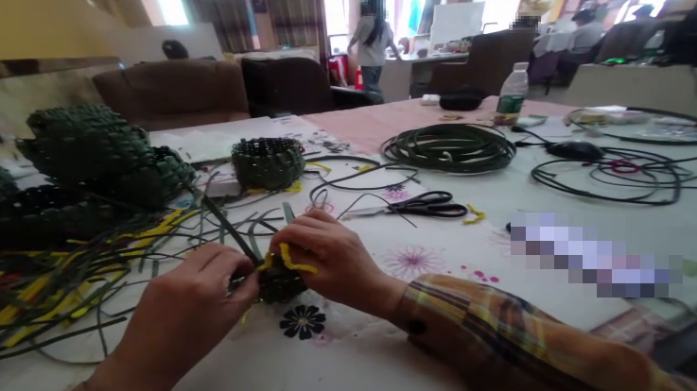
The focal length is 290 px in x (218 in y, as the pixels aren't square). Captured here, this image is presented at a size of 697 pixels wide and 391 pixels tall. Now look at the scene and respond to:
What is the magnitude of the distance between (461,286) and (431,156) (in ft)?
1.48

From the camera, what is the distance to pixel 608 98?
1976 mm

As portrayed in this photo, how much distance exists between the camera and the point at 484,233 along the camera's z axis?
0.45 meters

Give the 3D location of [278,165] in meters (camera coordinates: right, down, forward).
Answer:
(-0.135, -0.074, 0.558)

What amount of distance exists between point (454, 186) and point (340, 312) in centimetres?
40.5

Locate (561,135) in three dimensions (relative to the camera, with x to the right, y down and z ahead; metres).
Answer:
(0.571, -0.211, 0.843)

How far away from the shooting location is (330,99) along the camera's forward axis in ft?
6.14

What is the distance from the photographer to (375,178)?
0.63 m

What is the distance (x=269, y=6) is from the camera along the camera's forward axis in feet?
14.74

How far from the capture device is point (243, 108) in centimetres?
166.6

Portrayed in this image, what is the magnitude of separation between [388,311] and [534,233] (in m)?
0.28

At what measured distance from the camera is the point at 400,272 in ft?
1.26

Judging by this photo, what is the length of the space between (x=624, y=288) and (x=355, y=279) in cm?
35.1

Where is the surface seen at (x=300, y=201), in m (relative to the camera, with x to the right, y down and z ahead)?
(-0.094, 0.017, 0.566)

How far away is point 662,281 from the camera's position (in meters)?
0.36

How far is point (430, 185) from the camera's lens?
61.1cm

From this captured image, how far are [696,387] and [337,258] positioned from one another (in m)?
0.26
